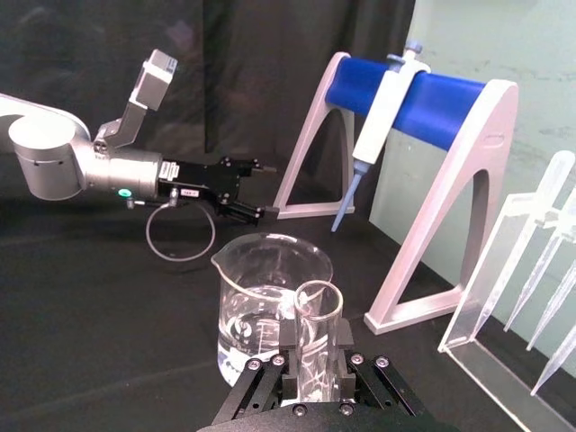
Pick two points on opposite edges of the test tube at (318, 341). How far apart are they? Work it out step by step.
Real span ≈ 1.5 cm
Endpoints: (297, 341), (337, 341)
Span in the image = 337 - 297 = 40 px
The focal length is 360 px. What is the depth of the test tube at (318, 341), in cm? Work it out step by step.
Distance = focal length × real span / span in the image = 360 × 1.5 / 40 = 13.5 cm
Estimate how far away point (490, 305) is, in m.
0.346
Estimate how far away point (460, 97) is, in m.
0.345
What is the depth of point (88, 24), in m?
0.658
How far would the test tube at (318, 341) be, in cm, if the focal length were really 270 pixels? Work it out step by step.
Distance = focal length × real span / span in the image = 270 × 1.5 / 40 = 10.1 cm
